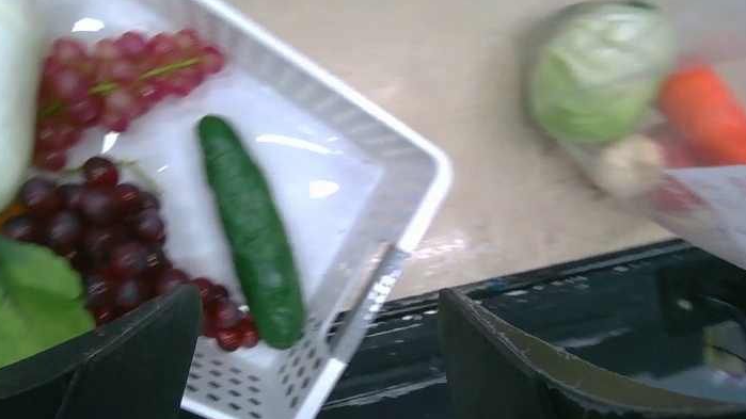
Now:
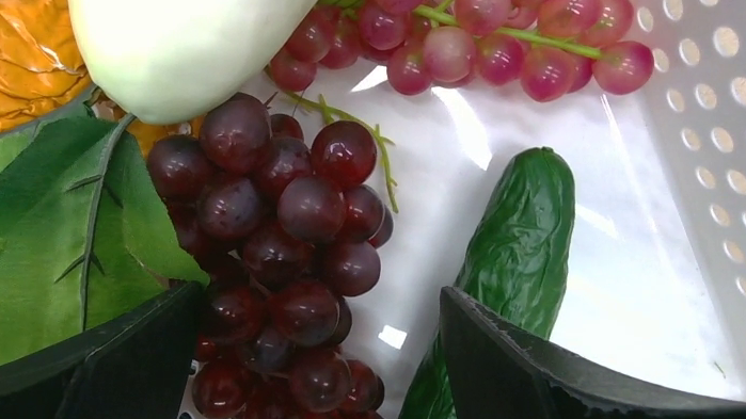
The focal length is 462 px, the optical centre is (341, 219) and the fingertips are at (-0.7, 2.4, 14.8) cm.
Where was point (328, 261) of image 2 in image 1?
[133, 228]
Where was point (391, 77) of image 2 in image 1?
[107, 129]
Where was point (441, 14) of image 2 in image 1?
[106, 86]
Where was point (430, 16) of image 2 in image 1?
[102, 90]
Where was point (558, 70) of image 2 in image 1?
[183, 78]
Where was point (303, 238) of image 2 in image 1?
[109, 222]
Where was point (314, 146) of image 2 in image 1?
[85, 180]
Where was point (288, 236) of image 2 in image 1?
[101, 225]
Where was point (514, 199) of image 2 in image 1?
[206, 147]
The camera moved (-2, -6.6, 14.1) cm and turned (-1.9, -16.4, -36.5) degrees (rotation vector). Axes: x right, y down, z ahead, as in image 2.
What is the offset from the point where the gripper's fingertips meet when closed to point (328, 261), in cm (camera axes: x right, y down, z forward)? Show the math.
Same point in image 1: (133, 228)
Lens distortion: small
Without the rotation = (133, 228) rotated by (1.9, 16.4, 36.5) degrees = (306, 136)
Parallax in y = 136 - 261 = -125 px
Pixels from centre = 136 - 219 = -83 px
Depth = (focal length * move down - pixels from centre * move ahead) / parallax = (462 * (-6.6) - (-83) * 14.1) / (-125) = (-3049.2 - (-1170.3)) / (-125) = -1878.9 / (-125) = 15.0 cm
Right of the camera = (x - centre x) * depth / focal length = (328 - 341) * 15.0 / 462 = -0.4 cm
Down from the camera = (y - centre y) * depth / focal length = (261 - 219) * 15.0 / 462 = 1.4 cm
Offset = (right, down, depth) - fingertips = (-0.4, 1.4, 15.0) - (-0.7, 2.4, 14.8) = (0.3, -1.0, 0.2) cm
Between the fingers? maybe
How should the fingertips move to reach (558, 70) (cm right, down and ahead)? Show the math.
Same point in image 1: (183, 78)
Lens distortion: small
Without the rotation = (183, 78) rotated by (1.9, 16.4, 36.5) degrees = (428, 40)
Parallax in x = 428 - 558 = -130 px
Pixels from centre = 428 - 341 = 87 px
Depth = (focal length * move right - pixels from centre * move ahead) / parallax = (462 * (-2) - 87 * 14.1) / (-130) = (-924 - 1226.7) / (-130) = -2150.7 / (-130) = 16.5 cm
Right of the camera = (x - centre x) * depth / focal length = (558 - 341) * 16.5 / 462 = 7.8 cm
Down from the camera = (y - centre y) * depth / focal length = (70 - 219) * 16.5 / 462 = -5.3 cm
Offset = (right, down, depth) - fingertips = (7.8, -5.3, 16.5) - (-0.7, 2.4, 14.8) = (8.5, -7.7, 1.7) cm
Between the fingers? no
